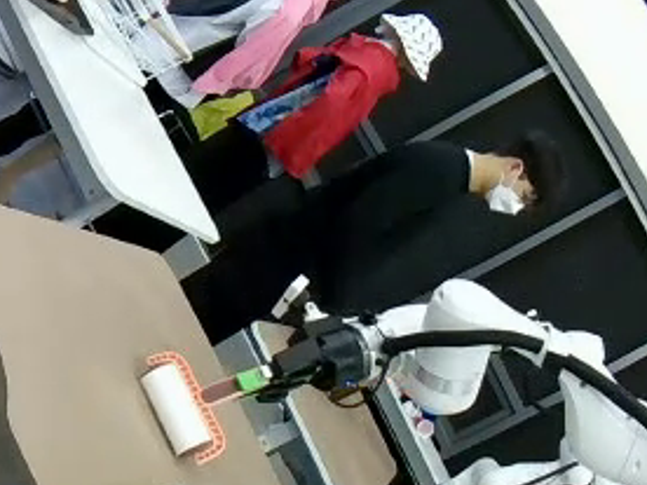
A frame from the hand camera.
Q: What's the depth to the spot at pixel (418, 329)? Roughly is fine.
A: 1.1m
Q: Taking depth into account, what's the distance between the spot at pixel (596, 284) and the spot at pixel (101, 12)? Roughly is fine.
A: 2.8m
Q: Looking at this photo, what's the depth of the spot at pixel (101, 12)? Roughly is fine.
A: 1.9m
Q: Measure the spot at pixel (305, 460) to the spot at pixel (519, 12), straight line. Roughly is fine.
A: 2.9m
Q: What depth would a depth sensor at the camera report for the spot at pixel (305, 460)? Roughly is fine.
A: 2.1m
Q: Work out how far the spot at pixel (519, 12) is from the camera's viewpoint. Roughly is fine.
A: 4.1m
